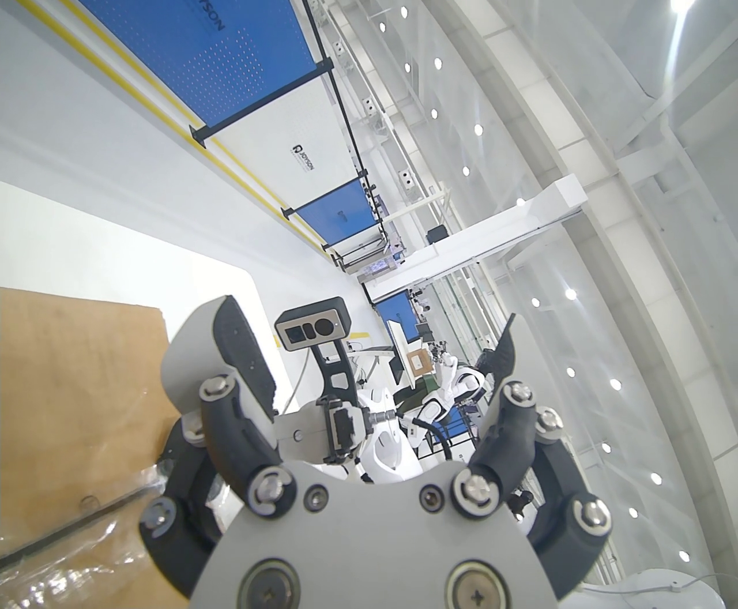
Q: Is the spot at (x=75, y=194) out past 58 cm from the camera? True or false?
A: true
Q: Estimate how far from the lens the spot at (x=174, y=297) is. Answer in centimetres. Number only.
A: 44
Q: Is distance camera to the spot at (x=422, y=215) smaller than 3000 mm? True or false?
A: false
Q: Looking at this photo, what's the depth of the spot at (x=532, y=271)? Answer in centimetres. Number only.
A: 619
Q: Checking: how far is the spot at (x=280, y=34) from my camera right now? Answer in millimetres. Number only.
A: 1608
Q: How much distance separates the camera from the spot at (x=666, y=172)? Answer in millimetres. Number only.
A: 3453
